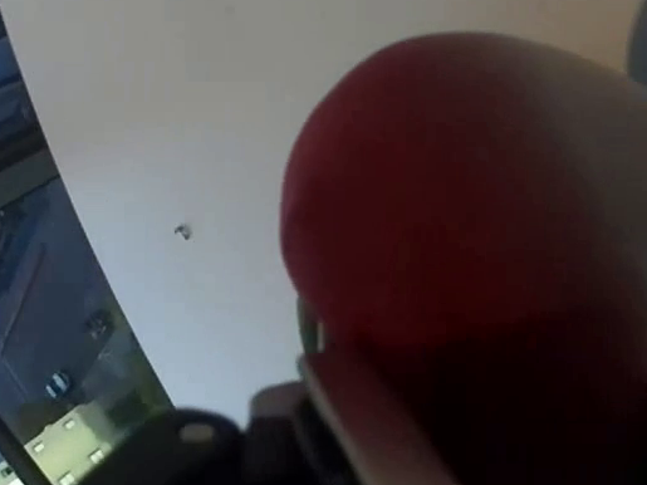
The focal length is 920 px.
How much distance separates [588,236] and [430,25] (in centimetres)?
16.2

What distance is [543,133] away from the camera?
11.5 cm

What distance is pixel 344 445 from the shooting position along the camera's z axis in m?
0.105

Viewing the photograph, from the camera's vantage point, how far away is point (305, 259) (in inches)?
4.73

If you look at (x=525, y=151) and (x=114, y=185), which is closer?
(x=525, y=151)

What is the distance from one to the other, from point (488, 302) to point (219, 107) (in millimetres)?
255

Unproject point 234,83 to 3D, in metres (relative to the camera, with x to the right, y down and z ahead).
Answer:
(-0.033, -0.058, 0.336)

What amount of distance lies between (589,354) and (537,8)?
145 millimetres

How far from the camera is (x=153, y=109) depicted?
383 millimetres

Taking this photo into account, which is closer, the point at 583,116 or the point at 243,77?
the point at 583,116

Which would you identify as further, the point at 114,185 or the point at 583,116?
the point at 114,185

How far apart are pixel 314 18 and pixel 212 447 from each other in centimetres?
20.2

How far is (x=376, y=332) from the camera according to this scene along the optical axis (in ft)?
0.376

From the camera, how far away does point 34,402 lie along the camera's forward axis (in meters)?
3.635

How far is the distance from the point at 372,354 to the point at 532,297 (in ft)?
0.070

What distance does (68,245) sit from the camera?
3650mm

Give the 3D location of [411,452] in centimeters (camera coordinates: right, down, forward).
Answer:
(1.0, 2.4, 10.5)

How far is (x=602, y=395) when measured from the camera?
11.2 centimetres

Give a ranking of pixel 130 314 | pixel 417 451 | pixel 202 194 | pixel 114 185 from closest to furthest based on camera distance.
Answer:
pixel 417 451 → pixel 202 194 → pixel 114 185 → pixel 130 314

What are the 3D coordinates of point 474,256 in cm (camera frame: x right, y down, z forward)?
(1.8, 0.2, 11.0)

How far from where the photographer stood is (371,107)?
0.387 ft

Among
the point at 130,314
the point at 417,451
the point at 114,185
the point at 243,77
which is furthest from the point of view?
the point at 130,314

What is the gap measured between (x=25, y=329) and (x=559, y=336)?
12.260ft
